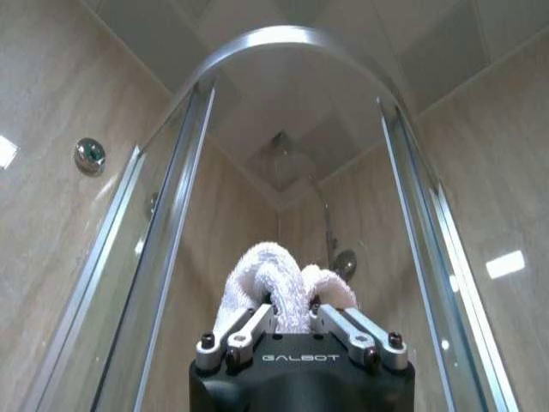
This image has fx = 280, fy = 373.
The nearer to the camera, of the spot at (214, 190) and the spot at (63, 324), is the spot at (63, 324).
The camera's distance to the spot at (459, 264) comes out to 89.8cm.
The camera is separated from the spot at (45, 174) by 84.7cm.
